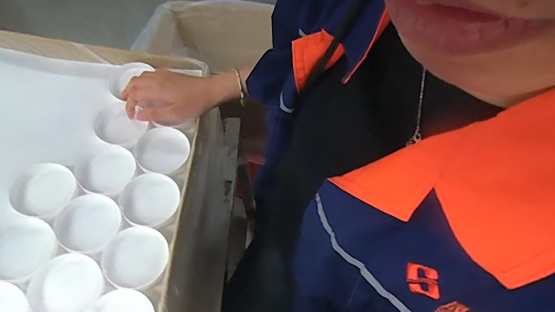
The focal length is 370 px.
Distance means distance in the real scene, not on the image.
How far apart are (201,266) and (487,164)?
0.52 metres

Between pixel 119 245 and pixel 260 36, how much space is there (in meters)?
0.88

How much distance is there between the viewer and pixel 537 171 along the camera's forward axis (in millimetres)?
160

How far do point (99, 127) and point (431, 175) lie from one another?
0.49 metres

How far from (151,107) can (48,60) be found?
223mm

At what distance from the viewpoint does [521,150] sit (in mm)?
165

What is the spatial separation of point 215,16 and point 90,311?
0.93 m

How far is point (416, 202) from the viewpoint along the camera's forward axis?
21.4 centimetres

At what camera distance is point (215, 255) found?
0.64 m

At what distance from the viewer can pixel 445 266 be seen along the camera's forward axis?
0.738 feet

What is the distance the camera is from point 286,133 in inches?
14.44

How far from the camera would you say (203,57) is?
1356 millimetres

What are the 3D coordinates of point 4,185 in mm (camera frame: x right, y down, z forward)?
(-429, 47, 587)

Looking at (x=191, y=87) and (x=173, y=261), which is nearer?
(x=173, y=261)

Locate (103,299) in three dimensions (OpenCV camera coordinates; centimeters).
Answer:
(-20.1, 16.6, 43.2)

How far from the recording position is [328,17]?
275 millimetres

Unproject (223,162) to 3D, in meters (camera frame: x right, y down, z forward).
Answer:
(-0.107, 0.012, 0.733)

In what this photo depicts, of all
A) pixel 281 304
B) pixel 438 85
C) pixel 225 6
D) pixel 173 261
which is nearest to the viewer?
pixel 438 85

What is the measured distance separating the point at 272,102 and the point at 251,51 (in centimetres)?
89.8

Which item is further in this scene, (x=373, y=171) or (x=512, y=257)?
(x=373, y=171)

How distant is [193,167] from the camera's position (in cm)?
52.2

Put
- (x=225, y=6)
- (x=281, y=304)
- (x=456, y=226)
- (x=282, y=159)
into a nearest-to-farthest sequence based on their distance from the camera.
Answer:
(x=456, y=226) < (x=282, y=159) < (x=281, y=304) < (x=225, y=6)

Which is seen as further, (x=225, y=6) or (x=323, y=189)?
(x=225, y=6)
